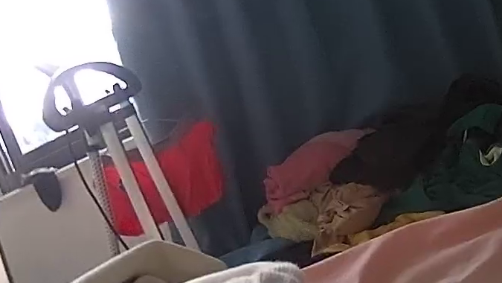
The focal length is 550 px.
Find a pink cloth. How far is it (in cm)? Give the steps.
Location: (306, 169)
Endpoints: (266, 196), (364, 129)
Span in the image = √((364 - 266)² + (196 - 129)²) = 119 px
Actual span ≈ 34.3 cm
Depth = focal length × actual span / span in the image = 550 × 34.3 / 119 = 158.5 cm
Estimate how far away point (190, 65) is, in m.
1.65
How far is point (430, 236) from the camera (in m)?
0.57
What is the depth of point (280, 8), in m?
1.62
